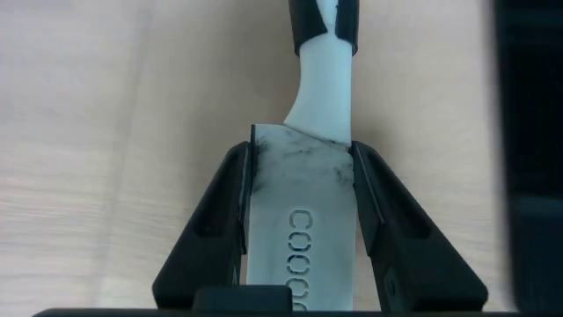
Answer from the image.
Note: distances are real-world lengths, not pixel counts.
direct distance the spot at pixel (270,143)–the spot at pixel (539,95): 0.169 m
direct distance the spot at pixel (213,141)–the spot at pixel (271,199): 0.066 m
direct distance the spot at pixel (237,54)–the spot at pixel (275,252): 0.128 m
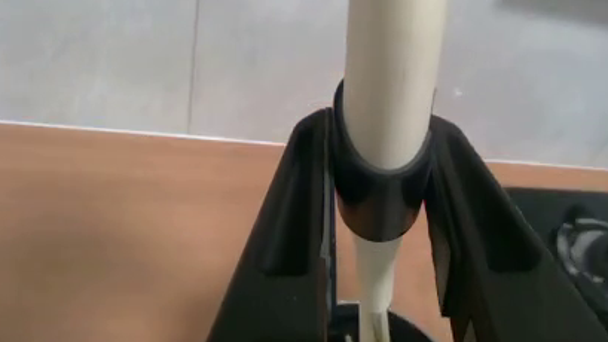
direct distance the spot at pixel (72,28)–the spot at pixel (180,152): 0.221 m
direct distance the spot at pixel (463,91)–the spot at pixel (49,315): 0.687 m
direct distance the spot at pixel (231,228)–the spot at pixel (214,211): 0.036 m
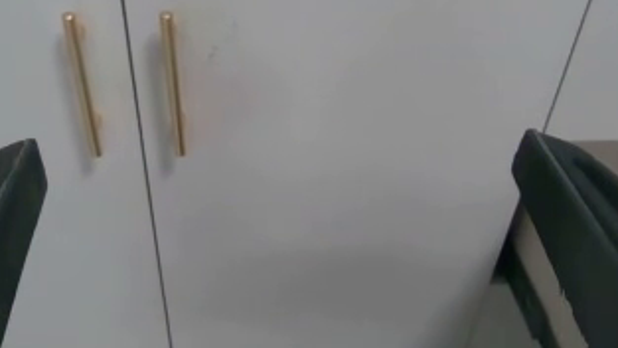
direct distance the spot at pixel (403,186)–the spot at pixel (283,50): 0.220 m
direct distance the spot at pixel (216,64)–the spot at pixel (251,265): 0.281 m
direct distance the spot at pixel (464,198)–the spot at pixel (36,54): 0.471 m
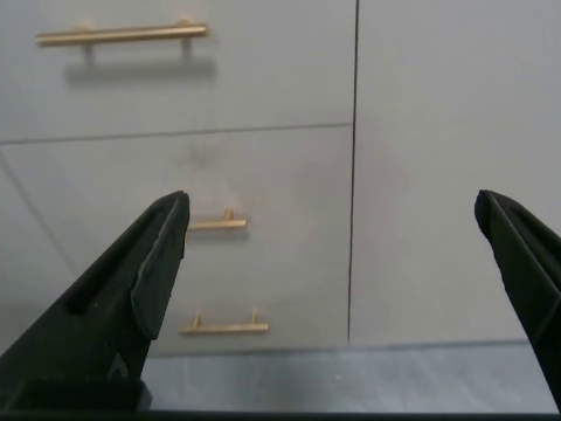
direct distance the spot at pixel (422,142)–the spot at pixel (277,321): 0.417 m
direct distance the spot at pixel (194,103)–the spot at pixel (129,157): 0.109 m
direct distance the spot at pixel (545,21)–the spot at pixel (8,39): 0.496 m
